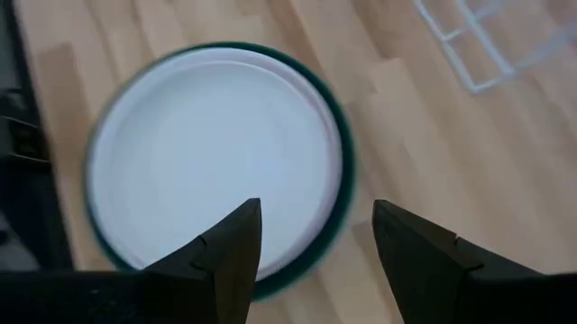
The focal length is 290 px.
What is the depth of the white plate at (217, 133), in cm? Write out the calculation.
Actual size ~ 22.5 cm
Edges: (90, 150), (339, 171)
Apparent size = sqrt((339 - 90)**2 + (171 - 150)**2) = 250 px
Distance = focal length * actual size / apparent size = 290 * 22.5 / 250 = 26.1 cm
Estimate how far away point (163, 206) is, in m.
0.257
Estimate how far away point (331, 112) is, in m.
0.278
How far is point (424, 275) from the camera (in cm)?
7.3
